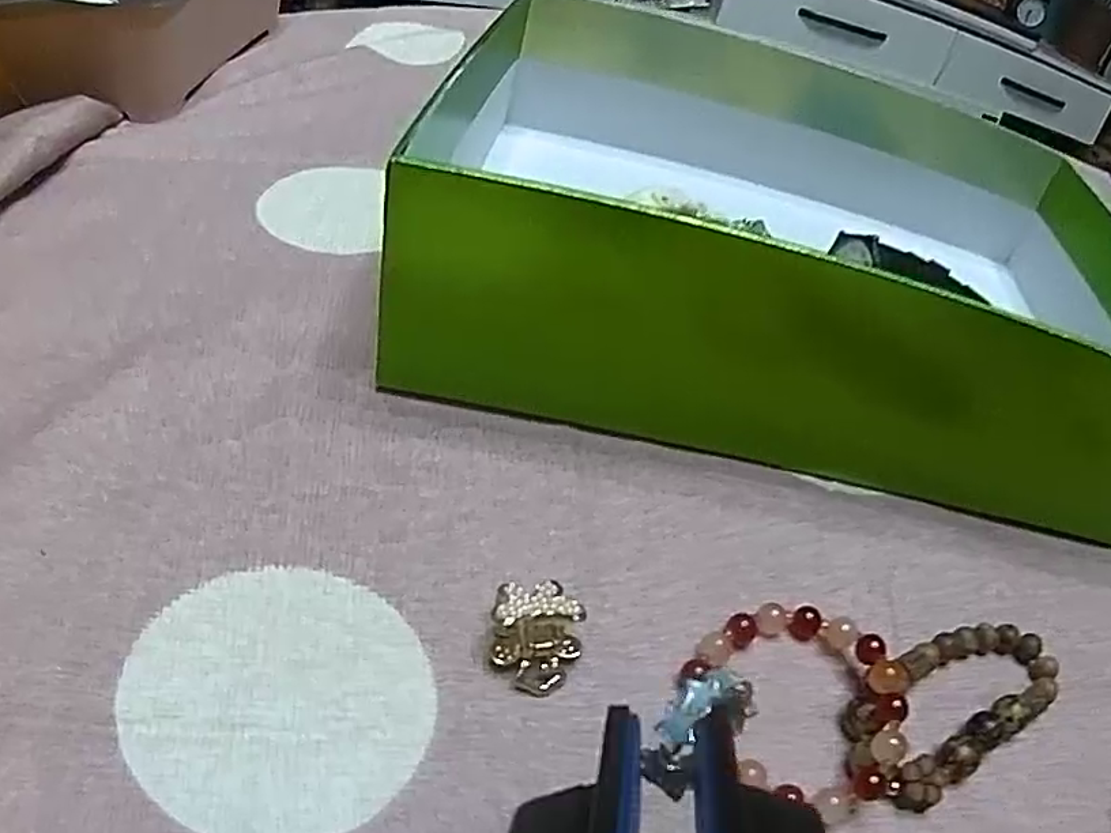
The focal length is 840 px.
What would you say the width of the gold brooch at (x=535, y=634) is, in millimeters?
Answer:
About 21 millimeters
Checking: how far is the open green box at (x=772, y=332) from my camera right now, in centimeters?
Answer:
About 21.4 centimeters
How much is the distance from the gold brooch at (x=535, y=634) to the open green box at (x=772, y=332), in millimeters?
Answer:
About 99 millimeters
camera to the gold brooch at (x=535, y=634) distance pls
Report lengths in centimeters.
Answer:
About 18.0 centimeters
